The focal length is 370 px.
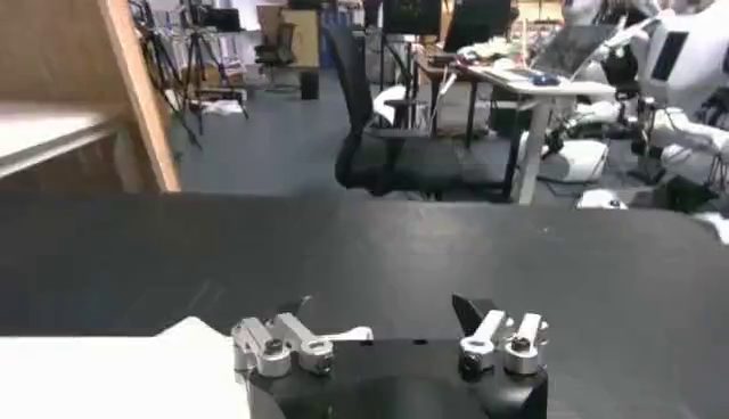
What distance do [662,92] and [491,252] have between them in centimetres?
163.8

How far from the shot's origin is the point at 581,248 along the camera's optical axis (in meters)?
0.416

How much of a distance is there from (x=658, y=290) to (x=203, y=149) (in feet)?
11.596

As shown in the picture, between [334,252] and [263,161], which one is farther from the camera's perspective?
[263,161]

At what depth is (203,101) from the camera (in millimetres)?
4546

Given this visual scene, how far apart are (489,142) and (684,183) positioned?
2030 mm

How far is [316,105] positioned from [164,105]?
6.283 feet

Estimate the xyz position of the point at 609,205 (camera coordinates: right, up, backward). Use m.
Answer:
(1.187, 0.045, -1.799)

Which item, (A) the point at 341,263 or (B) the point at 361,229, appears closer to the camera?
(A) the point at 341,263

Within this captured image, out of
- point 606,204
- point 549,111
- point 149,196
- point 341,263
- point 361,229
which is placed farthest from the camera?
point 606,204

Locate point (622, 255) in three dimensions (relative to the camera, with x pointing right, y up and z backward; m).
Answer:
(0.280, -0.045, -0.403)

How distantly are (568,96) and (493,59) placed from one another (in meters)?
0.796

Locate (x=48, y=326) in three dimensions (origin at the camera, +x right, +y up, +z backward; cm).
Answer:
(-26.7, -9.3, -30.8)

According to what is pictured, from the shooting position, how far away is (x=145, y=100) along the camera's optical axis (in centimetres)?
103.6

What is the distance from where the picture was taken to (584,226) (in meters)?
0.460

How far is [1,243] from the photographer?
422mm

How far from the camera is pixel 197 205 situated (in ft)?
1.655

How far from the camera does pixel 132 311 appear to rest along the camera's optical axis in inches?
12.81

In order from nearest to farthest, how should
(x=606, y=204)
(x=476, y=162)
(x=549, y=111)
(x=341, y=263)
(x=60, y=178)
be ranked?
(x=341, y=263)
(x=60, y=178)
(x=549, y=111)
(x=606, y=204)
(x=476, y=162)

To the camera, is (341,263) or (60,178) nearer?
(341,263)

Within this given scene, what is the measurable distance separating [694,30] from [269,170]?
2557 mm

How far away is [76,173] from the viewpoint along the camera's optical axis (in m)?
1.153

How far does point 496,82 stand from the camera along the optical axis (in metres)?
1.639
